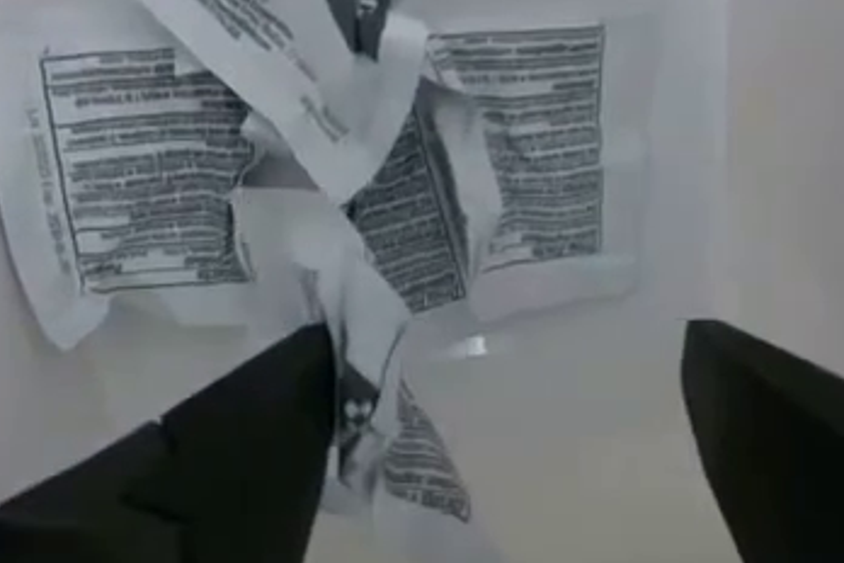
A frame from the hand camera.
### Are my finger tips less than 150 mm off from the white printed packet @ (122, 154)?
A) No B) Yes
B

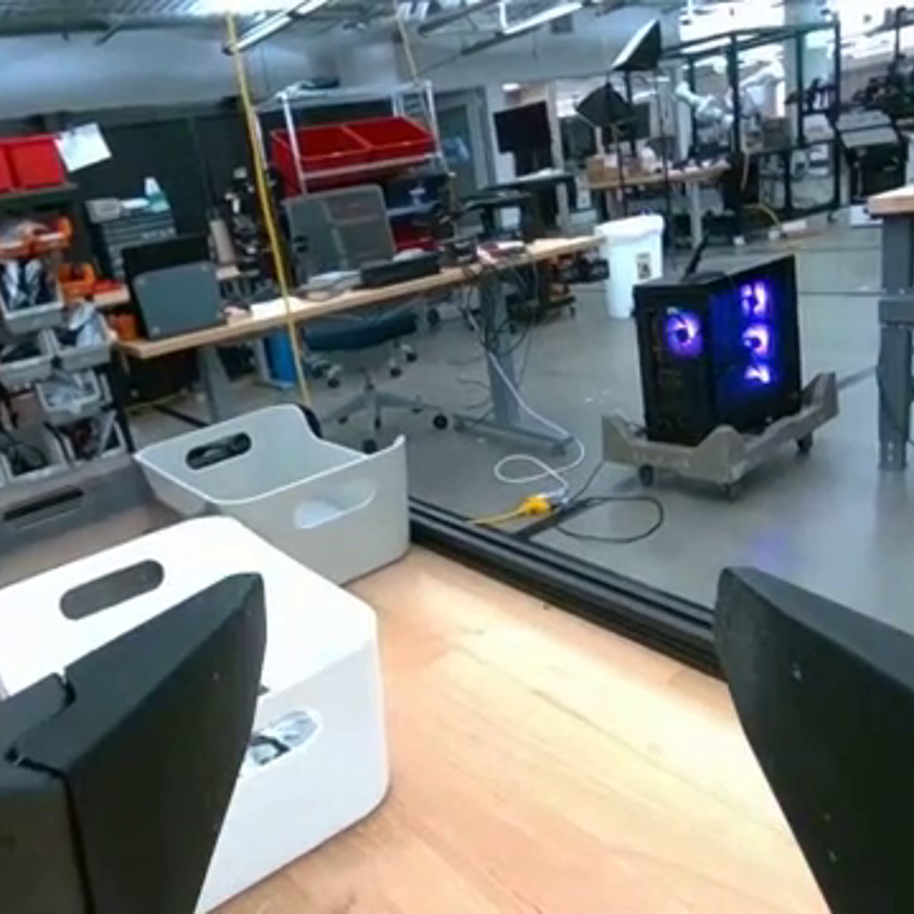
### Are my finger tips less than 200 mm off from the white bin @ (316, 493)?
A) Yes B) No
B

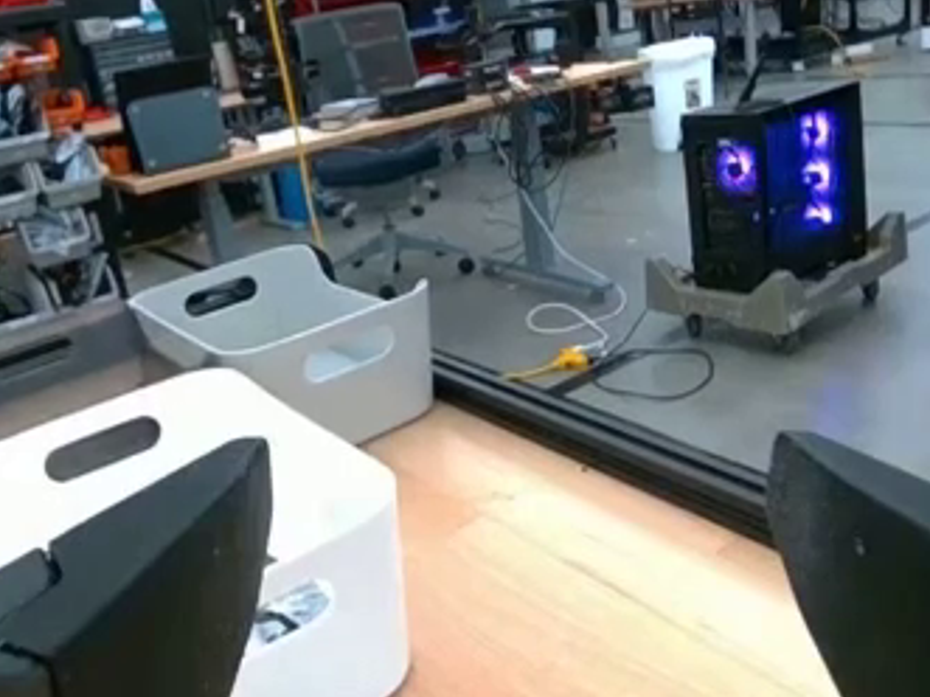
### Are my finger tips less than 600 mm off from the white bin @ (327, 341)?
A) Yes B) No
A

